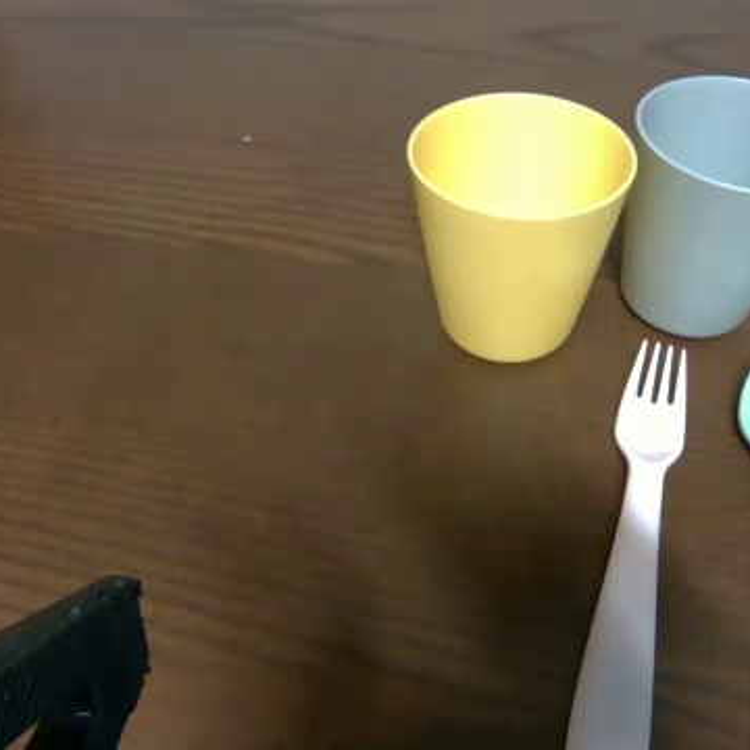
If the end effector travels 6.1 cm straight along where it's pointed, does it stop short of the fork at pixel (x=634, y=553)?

yes

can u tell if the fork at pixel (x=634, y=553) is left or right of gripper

From what I can see, right.

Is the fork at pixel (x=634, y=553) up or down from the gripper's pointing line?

The gripper should go down.

